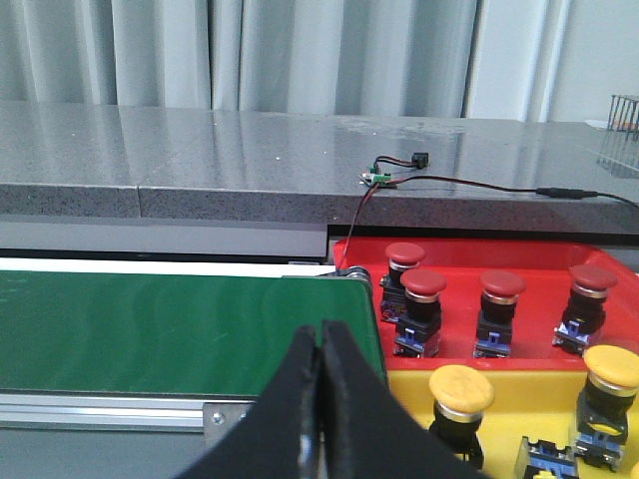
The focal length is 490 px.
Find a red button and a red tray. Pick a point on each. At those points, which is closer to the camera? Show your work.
Red button: at (420, 281), depth ≈ 40.9 cm
Red tray: at (542, 261), depth ≈ 60.8 cm
Compare the depths: 40.9 < 60.8
Answer: red button
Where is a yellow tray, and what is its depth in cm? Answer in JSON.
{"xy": [535, 401], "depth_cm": 38.0}
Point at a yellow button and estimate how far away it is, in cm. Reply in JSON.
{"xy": [460, 388], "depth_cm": 29.0}
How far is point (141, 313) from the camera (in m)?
0.369
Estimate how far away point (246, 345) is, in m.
0.335
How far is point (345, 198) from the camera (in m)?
0.571
